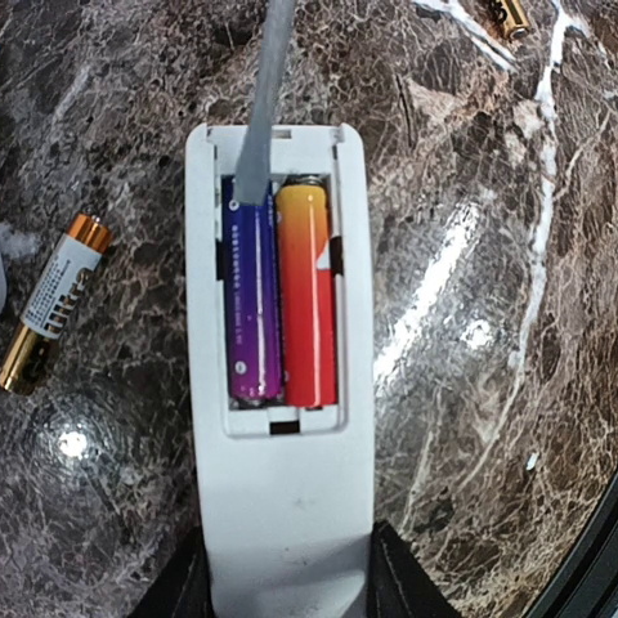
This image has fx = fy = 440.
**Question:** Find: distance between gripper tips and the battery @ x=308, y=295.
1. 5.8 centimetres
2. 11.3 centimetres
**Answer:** 1.

